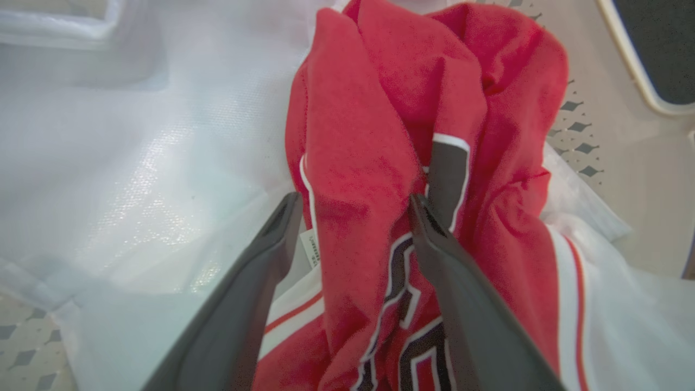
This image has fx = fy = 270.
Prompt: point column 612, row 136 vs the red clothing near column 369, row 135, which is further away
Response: Point column 612, row 136

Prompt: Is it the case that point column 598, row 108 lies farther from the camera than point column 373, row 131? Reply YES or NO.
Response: YES

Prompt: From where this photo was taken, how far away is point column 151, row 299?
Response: Approximately 0.129 m

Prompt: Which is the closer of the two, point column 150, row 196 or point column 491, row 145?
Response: Point column 491, row 145

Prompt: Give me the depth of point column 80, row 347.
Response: Approximately 0.111 m

